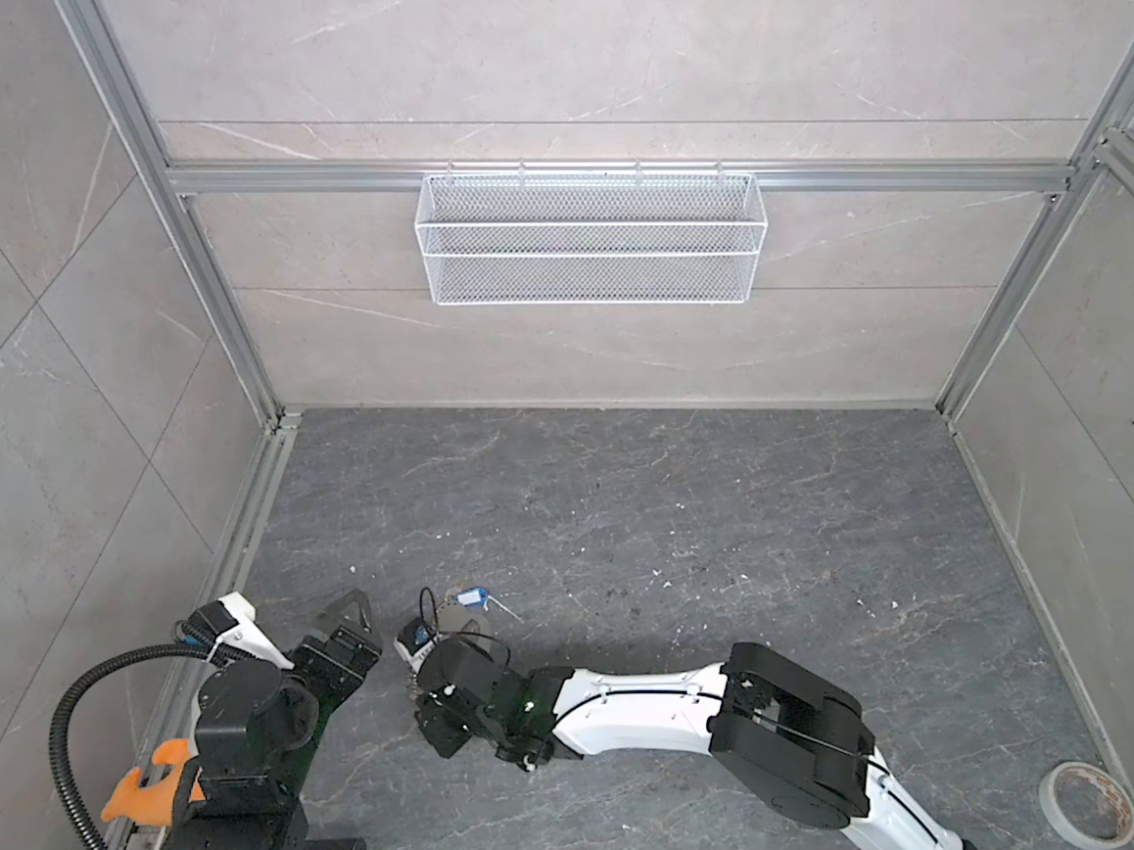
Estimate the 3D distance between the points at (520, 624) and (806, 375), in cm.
64.4
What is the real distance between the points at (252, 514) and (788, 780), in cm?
91.6
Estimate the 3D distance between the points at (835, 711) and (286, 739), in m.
0.417
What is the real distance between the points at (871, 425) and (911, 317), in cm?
18.8
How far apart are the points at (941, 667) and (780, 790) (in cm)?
52.8
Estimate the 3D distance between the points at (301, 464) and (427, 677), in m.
0.589
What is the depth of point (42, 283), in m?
0.749
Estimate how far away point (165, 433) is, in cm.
96.8
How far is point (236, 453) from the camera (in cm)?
117.2
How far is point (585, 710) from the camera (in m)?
0.628
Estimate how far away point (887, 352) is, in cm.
118.7
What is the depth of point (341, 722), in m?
0.889
